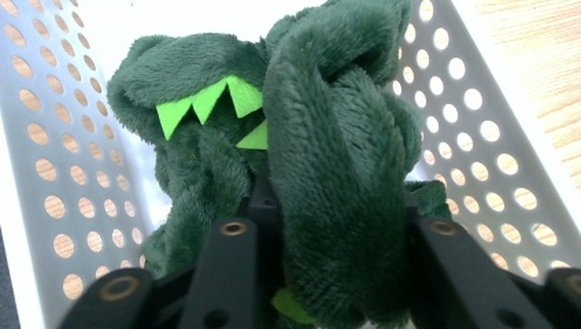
- Find the depth of the spot at (x=43, y=141).
[1] 56 millimeters [2] 206 millimeters [3] 393 millimeters [4] 108 millimeters
- 4
- Find the depth of the spot at (x=499, y=248).
[1] 246 millimeters [2] 135 millimeters
- 2
- Find the depth of the spot at (x=381, y=267).
[1] 324 millimeters [2] 116 millimeters [3] 194 millimeters [4] 69 millimeters
- 4
- Find the depth of the spot at (x=19, y=230).
[1] 480 millimeters [2] 154 millimeters [3] 87 millimeters [4] 272 millimeters
- 3
- Find the depth of the spot at (x=459, y=37).
[1] 115 millimeters [2] 229 millimeters [3] 457 millimeters [4] 58 millimeters
- 1
